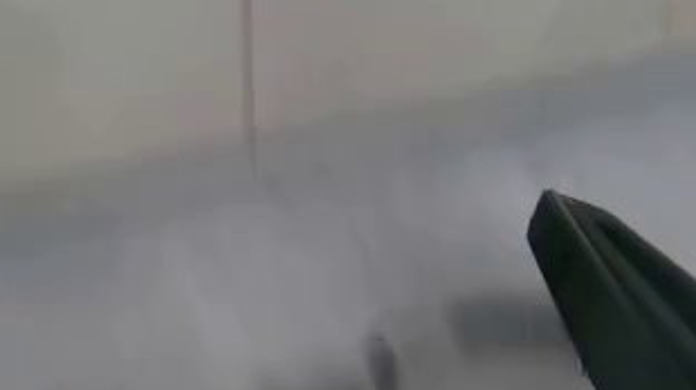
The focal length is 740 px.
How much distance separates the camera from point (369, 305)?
3.225 feet

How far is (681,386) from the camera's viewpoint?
0.314ft

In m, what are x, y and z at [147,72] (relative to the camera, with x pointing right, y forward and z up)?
(-0.216, 0.764, 0.132)

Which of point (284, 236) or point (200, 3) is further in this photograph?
point (284, 236)

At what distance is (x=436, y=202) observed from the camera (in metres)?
1.101

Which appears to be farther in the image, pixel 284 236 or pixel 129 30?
pixel 284 236

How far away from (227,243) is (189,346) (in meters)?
0.164

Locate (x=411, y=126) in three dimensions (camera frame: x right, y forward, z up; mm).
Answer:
(78, 987, 88)

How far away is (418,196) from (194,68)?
439 mm

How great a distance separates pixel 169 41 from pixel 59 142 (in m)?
0.171

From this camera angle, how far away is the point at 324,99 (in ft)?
2.920

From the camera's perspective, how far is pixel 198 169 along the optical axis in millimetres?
892

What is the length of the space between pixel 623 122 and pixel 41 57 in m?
0.903

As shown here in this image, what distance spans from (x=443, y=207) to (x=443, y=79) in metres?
0.224

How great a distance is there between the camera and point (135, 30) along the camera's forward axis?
0.724m

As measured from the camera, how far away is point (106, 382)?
86.0 cm

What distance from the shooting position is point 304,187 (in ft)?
3.256

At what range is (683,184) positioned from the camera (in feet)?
3.884

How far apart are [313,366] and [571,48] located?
0.518 metres

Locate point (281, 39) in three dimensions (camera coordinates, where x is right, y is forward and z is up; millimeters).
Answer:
(-76, 806, 170)
